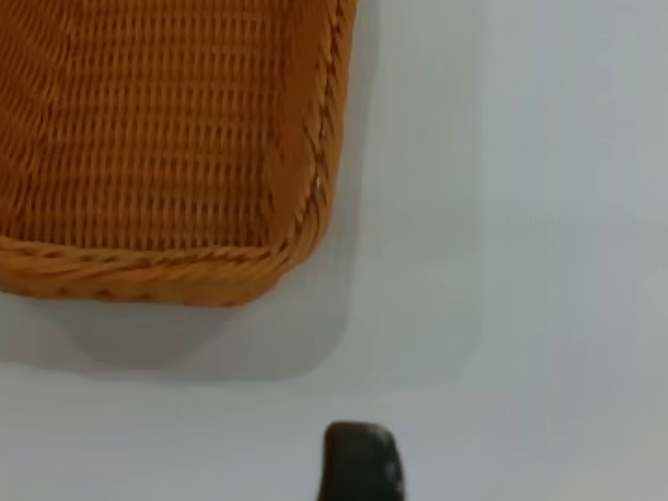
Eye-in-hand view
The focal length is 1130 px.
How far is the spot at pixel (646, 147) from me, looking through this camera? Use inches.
Roughly 23 inches.
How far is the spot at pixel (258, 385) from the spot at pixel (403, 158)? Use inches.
Roughly 6 inches.
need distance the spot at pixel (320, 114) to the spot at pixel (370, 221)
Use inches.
Approximately 4 inches.
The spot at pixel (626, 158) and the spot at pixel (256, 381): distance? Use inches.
8 inches
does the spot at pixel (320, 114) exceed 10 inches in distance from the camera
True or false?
True
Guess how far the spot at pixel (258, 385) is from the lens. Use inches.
Estimated at 20 inches.
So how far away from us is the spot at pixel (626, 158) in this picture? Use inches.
I'd say 23 inches.
